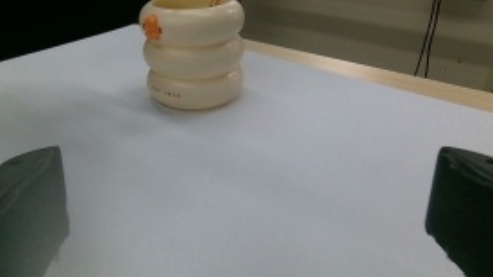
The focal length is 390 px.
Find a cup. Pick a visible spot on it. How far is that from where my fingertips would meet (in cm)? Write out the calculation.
Where the fingertips would meet: at (242, 157), depth: about 11.2 cm
Cup: at (192, 50), depth: about 35.5 cm
Ahead = object depth - fingertip depth = 35.5 - 11.2 = 24.3 cm
Right of the fingertips: about -2.7 cm
Down from the fingertips: about -8.3 cm
Distance = sqrt(ahead^2 + right^2 + down^2) = sqrt(24.3^2 + (-2.7)^2 + (-8.3)^2) = 25.8 cm
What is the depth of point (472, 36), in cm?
126.5
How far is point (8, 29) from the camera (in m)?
0.85
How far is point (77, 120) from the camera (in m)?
0.38
